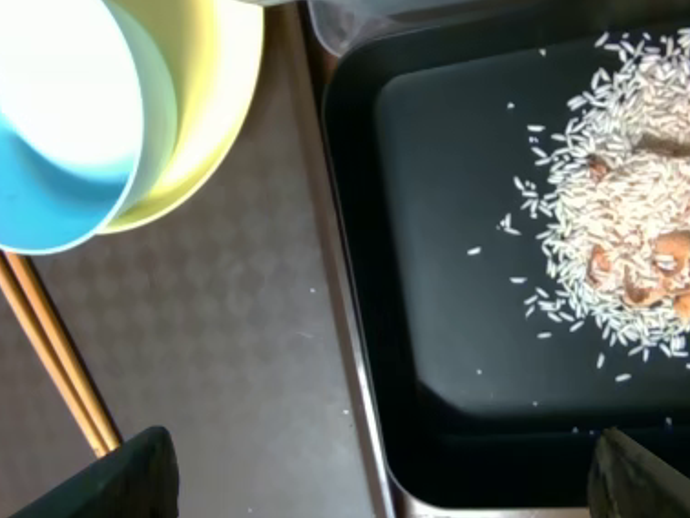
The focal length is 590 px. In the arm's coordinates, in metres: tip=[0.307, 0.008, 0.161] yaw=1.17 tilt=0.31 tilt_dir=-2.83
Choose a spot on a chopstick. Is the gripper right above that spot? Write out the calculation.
Chopstick: pixel (30, 318)
Going straight down, the gripper lands at: (459, 268)
Gap right in the image ≈ -0.226 m
Gap up in the image ≈ -0.037 m
Image right, in the arm's axes = (cos(yaw), sin(yaw)) = (cos(1.17), sin(1.17)) = (0.390, 0.921)
Image up, in the arm's axes = (-sin(yaw), cos(yaw)) = (-0.921, 0.390)
Move = gap right * image right + gap up * image up = -0.226 * (0.390, 0.921) + (-0.037) * (-0.921, 0.390) = (-0.054, -0.223) m
Target = tip + move = (0.307, 0.008) + (-0.054, -0.223) = (0.253, -0.215) m
Distance to move = sqrt((-0.054)^2 + (-0.223)^2) = 0.229 m
Lined up (within 0.02 m)? 0.229 >= 0.02, so no
